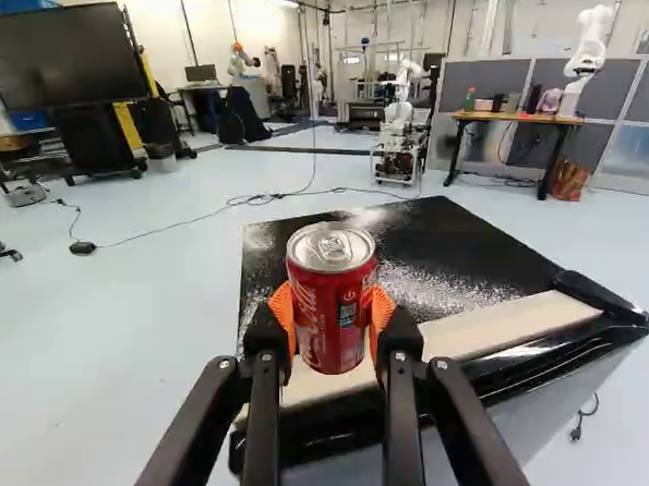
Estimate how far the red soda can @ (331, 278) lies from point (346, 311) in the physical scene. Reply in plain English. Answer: In the real scene, point (346, 311) and the red soda can @ (331, 278) are separated by 0.03 m, point to point.
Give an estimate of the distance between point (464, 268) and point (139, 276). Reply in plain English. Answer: The straight-line distance between point (464, 268) and point (139, 276) is 1.97 m.
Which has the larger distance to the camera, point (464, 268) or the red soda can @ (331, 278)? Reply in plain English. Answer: Between point (464, 268) and the red soda can @ (331, 278), the object deeper in the scene is point (464, 268).
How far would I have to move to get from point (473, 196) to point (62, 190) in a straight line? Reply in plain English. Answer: The distance from point (473, 196) to point (62, 190) is 4.97 m.
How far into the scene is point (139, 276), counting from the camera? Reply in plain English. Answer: Point (139, 276) has a depth from the camera of 1.75 m.
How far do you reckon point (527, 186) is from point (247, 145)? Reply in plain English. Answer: Point (247, 145) lies at a distance from point (527, 186) of about 4.68 m.
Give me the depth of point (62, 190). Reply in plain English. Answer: The range from the camera to point (62, 190) is 3.46 m.
